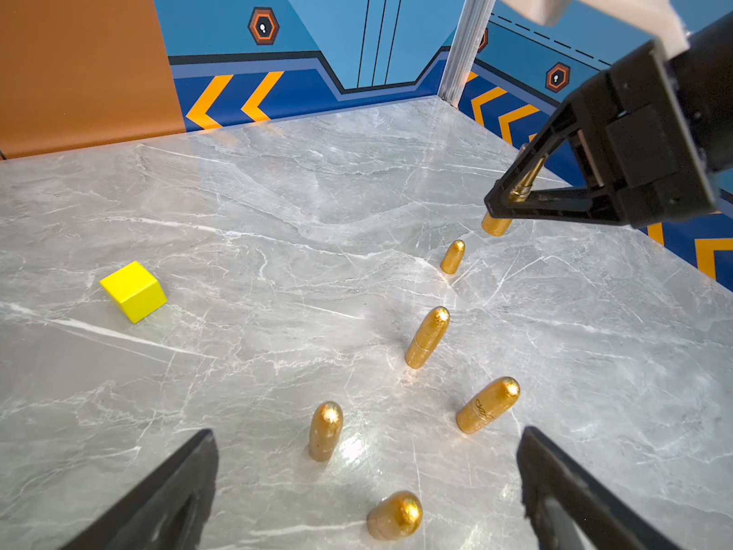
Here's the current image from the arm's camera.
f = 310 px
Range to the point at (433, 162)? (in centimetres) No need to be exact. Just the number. 51
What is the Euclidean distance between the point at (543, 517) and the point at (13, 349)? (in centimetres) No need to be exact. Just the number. 34
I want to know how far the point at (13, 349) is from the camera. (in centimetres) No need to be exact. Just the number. 23
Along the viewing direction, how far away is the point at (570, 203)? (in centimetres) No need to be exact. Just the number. 18
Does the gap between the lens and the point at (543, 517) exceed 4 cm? yes
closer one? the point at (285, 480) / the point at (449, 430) point at (285, 480)
